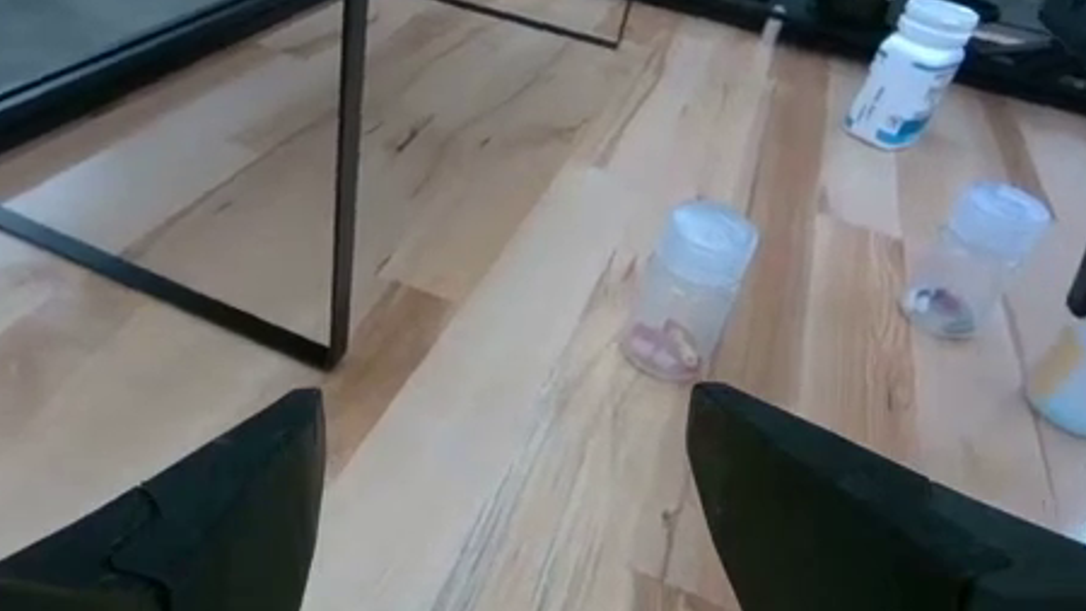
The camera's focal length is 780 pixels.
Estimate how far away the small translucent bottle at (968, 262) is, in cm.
31.8
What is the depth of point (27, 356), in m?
0.266
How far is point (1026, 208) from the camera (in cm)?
31.4
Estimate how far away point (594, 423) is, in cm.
27.4
